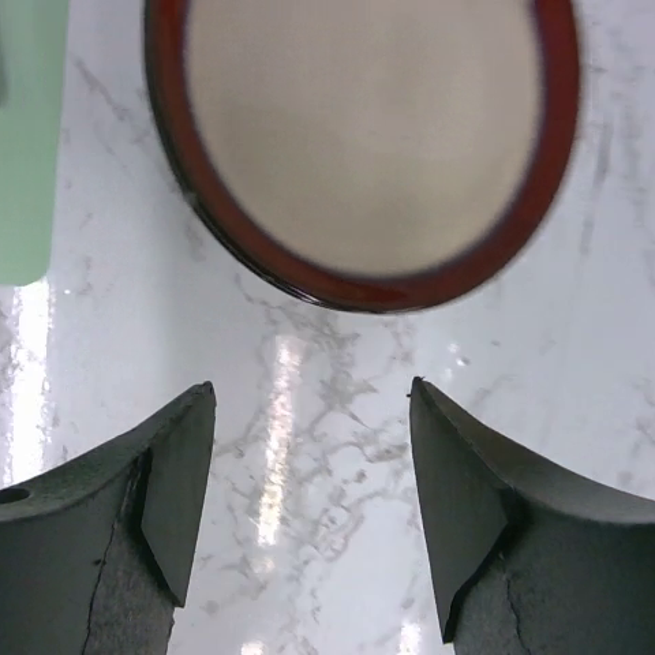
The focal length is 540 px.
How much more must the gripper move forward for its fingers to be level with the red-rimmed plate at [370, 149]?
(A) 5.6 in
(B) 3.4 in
(A)
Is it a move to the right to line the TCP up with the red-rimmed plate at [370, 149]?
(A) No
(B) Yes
(B)
